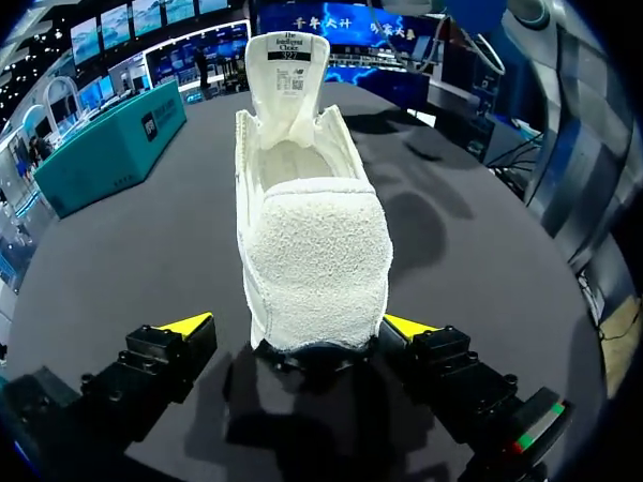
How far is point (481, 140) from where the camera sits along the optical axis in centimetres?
167.8

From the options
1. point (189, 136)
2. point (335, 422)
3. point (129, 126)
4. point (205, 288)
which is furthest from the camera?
point (189, 136)

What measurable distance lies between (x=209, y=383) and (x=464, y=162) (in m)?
0.46

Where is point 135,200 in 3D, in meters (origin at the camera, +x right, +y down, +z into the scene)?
(-0.291, -0.063, 0.264)

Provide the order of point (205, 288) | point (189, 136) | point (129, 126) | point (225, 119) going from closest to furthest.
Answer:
point (205, 288), point (129, 126), point (189, 136), point (225, 119)

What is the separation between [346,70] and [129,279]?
257.6 cm

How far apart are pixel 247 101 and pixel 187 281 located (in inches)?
25.19

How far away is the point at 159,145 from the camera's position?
0.35m

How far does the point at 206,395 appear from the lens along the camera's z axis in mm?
117

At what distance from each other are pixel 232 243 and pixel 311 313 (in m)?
0.15

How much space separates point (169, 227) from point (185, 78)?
6.43 m

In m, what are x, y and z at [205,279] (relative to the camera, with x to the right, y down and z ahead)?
(-0.103, 0.034, 0.181)

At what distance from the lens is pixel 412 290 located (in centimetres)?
17.5

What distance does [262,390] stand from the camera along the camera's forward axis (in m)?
0.12

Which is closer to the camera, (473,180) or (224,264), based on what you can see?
(224,264)

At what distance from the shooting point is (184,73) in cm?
379.7

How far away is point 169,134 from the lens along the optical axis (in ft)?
1.33

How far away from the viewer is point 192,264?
192 millimetres

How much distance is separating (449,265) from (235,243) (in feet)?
0.68

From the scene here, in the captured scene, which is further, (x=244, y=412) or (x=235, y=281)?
(x=235, y=281)

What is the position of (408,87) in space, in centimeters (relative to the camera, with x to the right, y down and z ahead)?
(104.3, -176.4, 204.3)

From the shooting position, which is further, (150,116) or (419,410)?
(150,116)

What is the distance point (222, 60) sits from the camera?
12.386 ft
